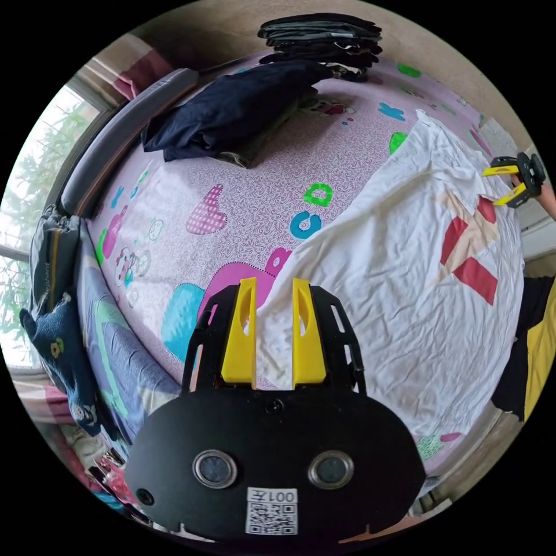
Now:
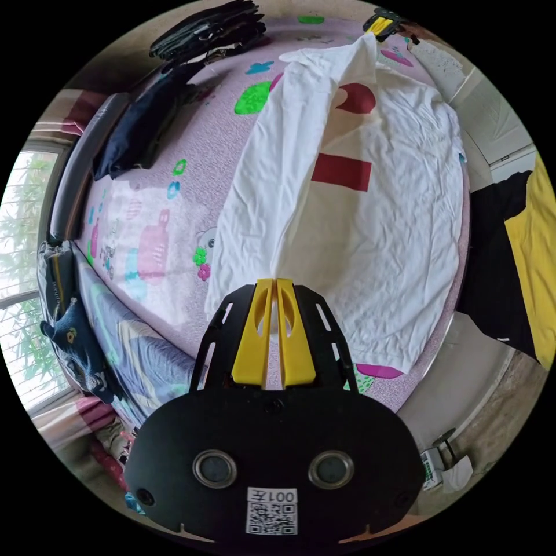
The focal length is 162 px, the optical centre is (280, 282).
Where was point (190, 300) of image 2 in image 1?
hidden
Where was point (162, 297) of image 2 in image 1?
hidden
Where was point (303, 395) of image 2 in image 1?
on the gripper
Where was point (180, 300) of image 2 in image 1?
hidden
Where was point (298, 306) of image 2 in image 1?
moved
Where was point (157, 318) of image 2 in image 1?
hidden
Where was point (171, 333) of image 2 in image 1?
hidden
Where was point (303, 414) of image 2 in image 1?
on the gripper
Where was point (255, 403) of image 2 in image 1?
on the gripper
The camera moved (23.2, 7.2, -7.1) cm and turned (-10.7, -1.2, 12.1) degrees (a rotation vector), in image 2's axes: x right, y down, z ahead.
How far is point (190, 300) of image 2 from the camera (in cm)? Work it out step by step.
Same point in image 1: hidden, so can't triangulate
Depth ≈ 27.1 cm
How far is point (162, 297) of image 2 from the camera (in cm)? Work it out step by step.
Same point in image 1: hidden, so can't triangulate
Depth ≈ 28.7 cm
